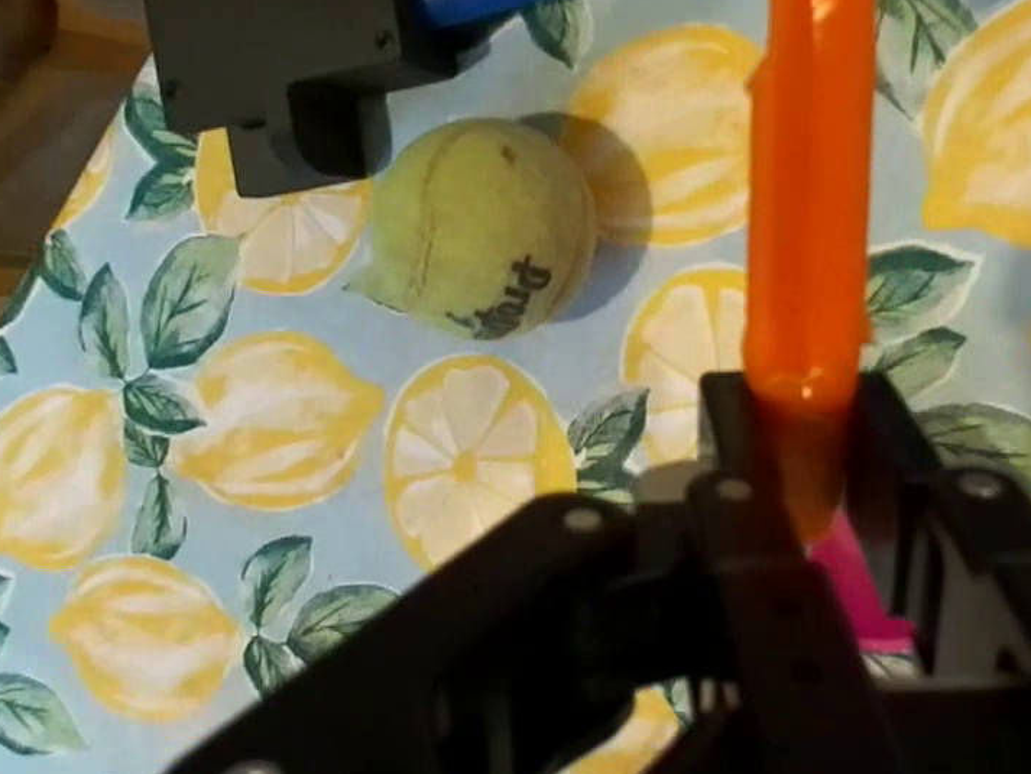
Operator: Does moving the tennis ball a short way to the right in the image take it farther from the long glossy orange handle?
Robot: no
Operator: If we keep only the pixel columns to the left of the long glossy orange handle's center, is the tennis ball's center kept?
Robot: yes
